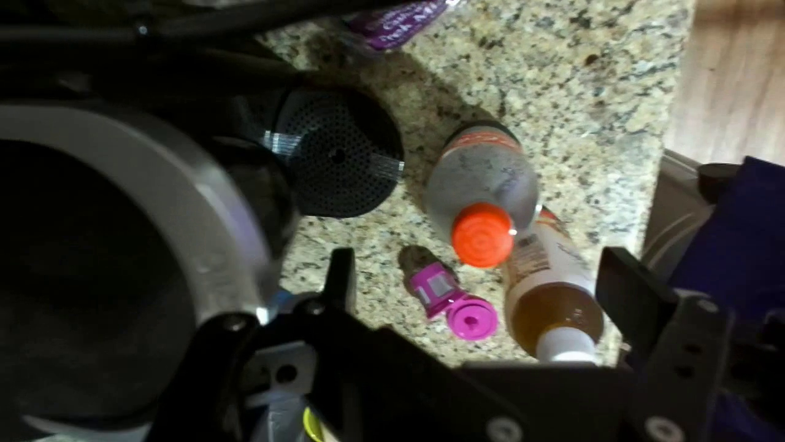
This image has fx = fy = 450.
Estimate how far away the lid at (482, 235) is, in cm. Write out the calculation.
Physical size ≈ 3.2 cm
Edge pixels: (482, 202), (482, 267)
Size in the image = 267 - 202 = 65 px
Depth = focal length · physical size / size in the image = 450 · 3.2 / 65 = 22.2 cm
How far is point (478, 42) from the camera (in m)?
0.398
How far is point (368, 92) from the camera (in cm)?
42.9
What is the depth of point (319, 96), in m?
0.406
